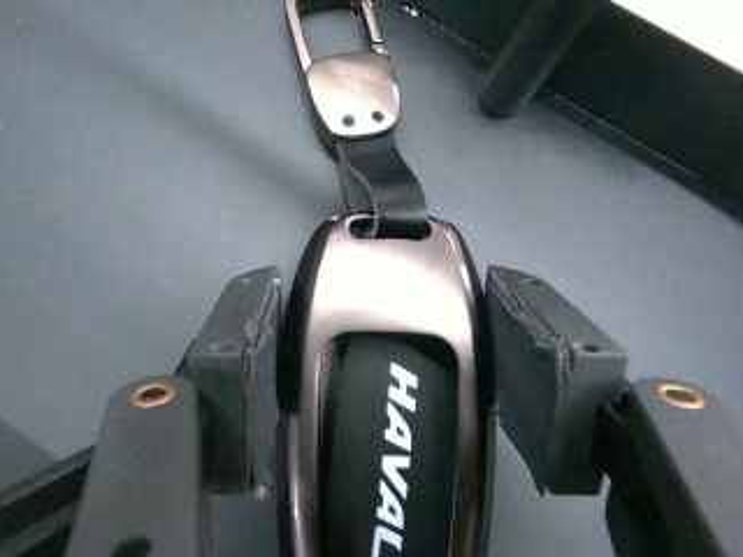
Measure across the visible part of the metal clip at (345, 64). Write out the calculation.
Actual size ≈ 2.0 cm
Endpoints: (304, 75), (385, 54)
Size in the image = √((385 - 304)² + (75 - 54)²) = 84 px
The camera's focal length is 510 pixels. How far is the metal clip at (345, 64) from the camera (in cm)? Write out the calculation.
Depth = focal length × actual size / size in the image = 510 × 2.0 / 84 = 12.1 cm
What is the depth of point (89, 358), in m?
0.110
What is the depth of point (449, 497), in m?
0.079
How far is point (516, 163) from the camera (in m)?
0.124
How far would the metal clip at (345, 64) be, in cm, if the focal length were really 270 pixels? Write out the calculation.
Depth = focal length × actual size / size in the image = 270 × 2.0 / 84 = 6.4 cm
